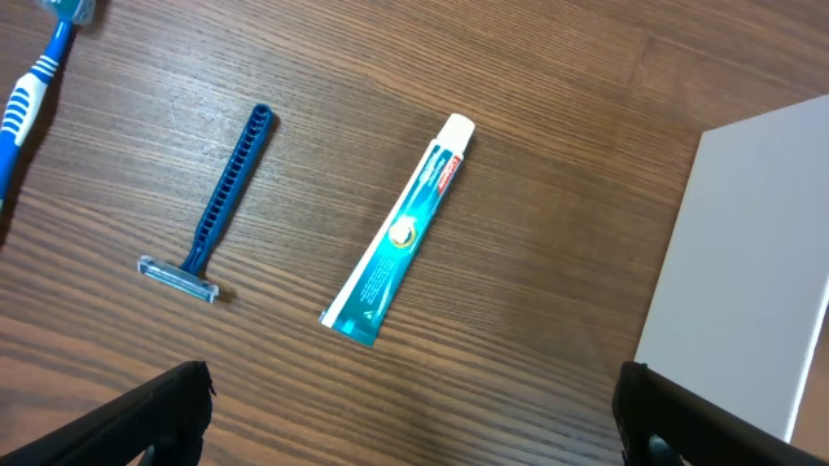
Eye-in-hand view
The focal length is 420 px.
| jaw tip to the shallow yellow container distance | Not in the image. |
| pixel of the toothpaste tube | 398,232 |
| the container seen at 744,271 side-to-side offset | Right 16.9 centimetres. |
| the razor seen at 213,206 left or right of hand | Left. |
